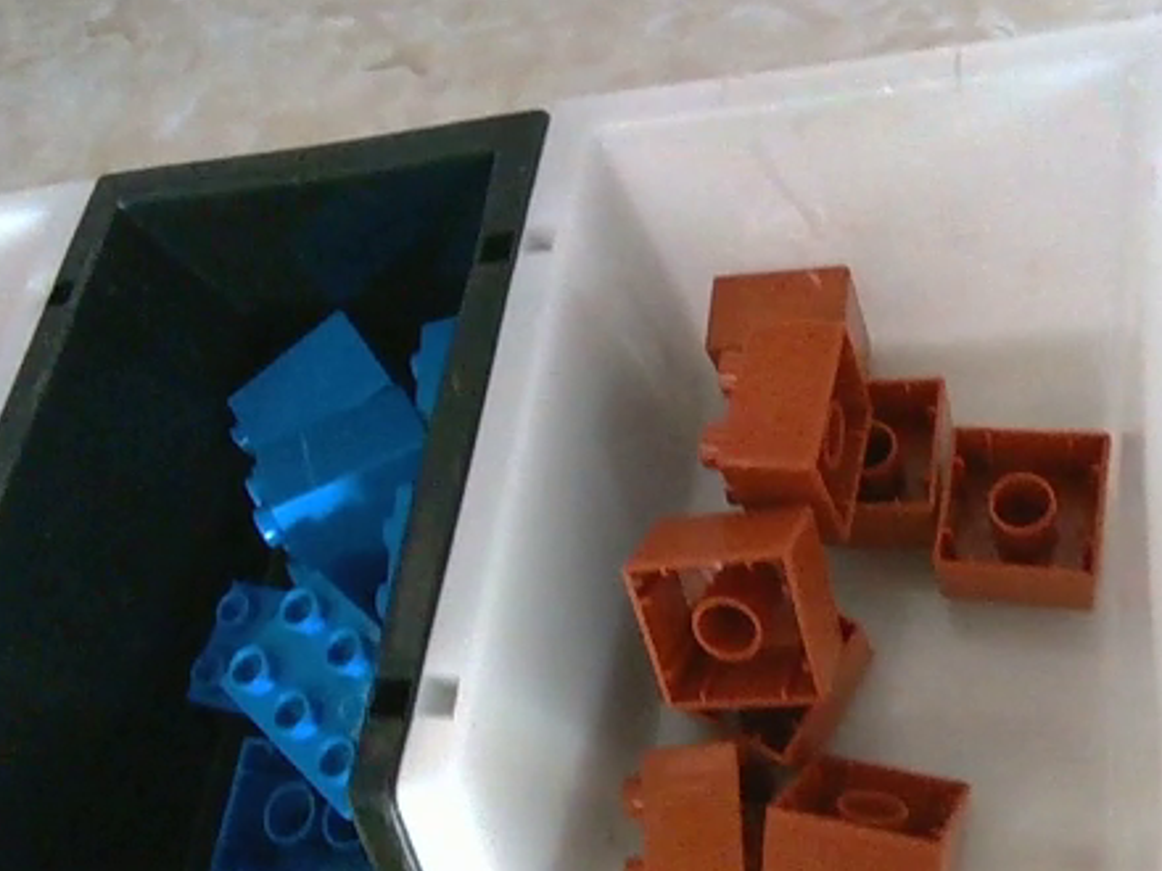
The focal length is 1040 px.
**Question:** If the blue brick at column 326, row 376 must end up exactly halfway across the photo, which way does it travel, left or right?
**Answer:** right

**Question:** If I nudge the blue brick at column 326, row 376 away from the orange-brown lego at column 1018, row 537, which way does it travel in the photo, left or right?
**Answer:** left

**Question:** Pushing a blind up over this picture from the bottom, which disappears first: the blue brick at column 326, row 376 or the orange-brown lego at column 1018, row 537?
**Answer:** the orange-brown lego

**Question:** With scissors working up from the picture's bottom, which of the blue brick at column 326, row 376 or the orange-brown lego at column 1018, row 537 do they reach first?
**Answer:** the orange-brown lego

